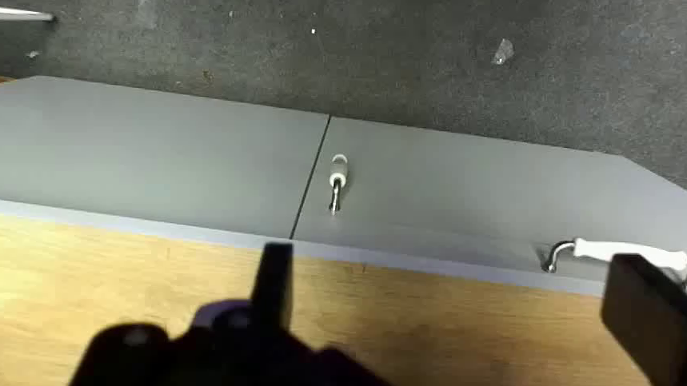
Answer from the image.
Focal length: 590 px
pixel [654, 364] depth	5 in
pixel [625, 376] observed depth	17 in
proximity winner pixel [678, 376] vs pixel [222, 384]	Pixel [222, 384]
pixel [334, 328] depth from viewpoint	16 in
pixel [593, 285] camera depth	16 in
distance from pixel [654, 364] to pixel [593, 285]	12 in
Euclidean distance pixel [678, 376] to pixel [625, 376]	13 in
